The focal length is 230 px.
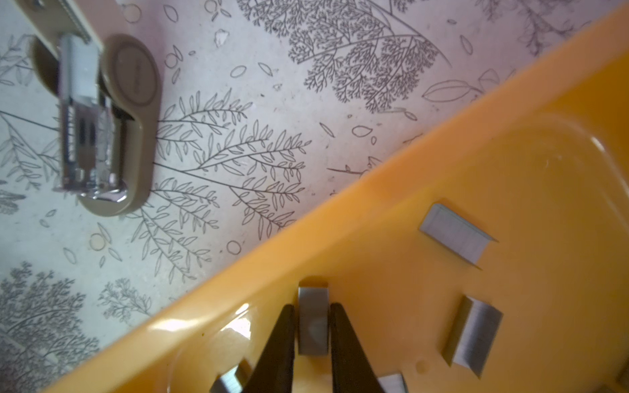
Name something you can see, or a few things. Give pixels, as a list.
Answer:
- yellow bowl (343, 238)

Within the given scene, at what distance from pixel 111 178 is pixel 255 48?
7.6 centimetres

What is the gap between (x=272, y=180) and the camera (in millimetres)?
100

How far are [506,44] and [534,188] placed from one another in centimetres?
6.0

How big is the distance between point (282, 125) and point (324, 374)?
103 mm

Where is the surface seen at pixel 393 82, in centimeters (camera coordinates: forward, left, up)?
(9.8, -3.5, 4.7)

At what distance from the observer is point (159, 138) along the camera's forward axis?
100 millimetres

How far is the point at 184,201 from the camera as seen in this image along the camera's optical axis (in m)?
0.10

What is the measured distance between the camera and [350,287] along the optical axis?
0.10 metres

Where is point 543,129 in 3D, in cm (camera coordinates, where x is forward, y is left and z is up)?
(9.3, -9.4, 2.6)

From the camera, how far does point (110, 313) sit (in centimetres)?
10.3

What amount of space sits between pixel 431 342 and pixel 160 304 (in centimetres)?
12.0

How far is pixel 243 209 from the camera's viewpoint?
3.97 inches

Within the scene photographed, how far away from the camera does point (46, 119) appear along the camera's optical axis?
100 mm

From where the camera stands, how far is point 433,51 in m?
0.10
